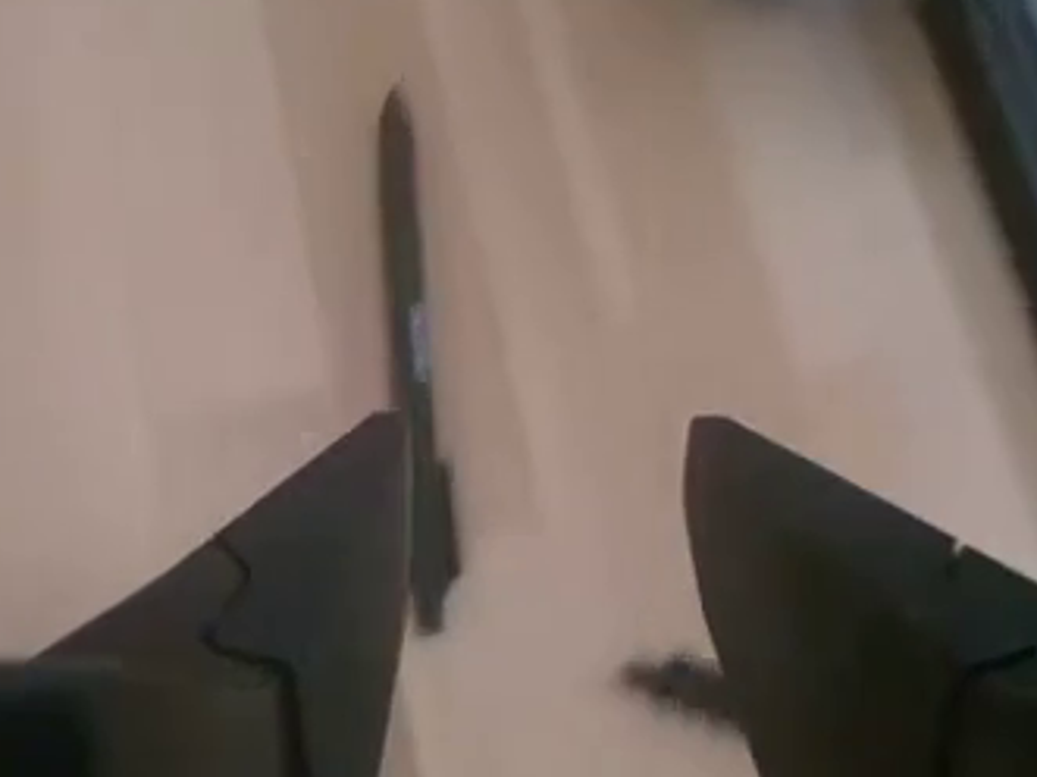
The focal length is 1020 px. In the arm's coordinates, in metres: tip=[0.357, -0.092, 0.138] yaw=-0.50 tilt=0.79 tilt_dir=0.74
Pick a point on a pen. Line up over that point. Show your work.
Pen: pixel (408, 321)
Where the gripper would land: (298, 615)
Offset right in the image ≈ 0.023 m
Offset up in the image ≈ 0.073 m
Image right, in the arm's axes = (cos(yaw), sin(yaw)) = (cos(-0.50), sin(-0.50)) = (0.878, -0.479)
Image up, in the arm's axes = (-sin(yaw), cos(yaw)) = (0.479, 0.878)
Move = offset right × image right + offset up × image up = 0.023 × (0.878, -0.479) + 0.073 × (0.479, 0.878) = (0.055, 0.053) m
Goal = tip + move = (0.357, -0.092) + (0.055, 0.053) = (0.412, -0.039) m
Distance to move = √(0.055² + 0.053²) = 0.076 m
Already lined up (within 0.02 m)? 0.076 ≥ 0.02, so no
